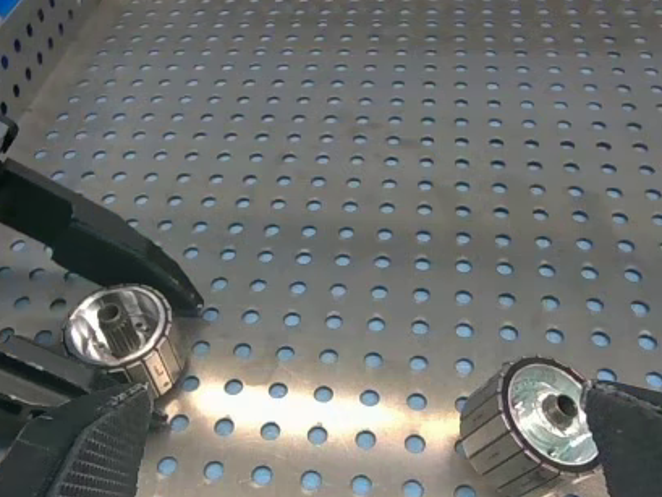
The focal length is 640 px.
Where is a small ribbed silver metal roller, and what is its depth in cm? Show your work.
Location: (525, 436)
Endpoints: (499, 372), (562, 482)
Size in the image = sqrt((562 - 499)^2 + (482 - 372)^2) = 127 px
Physical size: about 3.4 cm
Depth = focal length * physical size / size in the image = 640 * 3.4 / 127 = 17.1 cm
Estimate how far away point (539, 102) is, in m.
0.317
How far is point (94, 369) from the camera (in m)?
0.197
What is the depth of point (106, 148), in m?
0.317
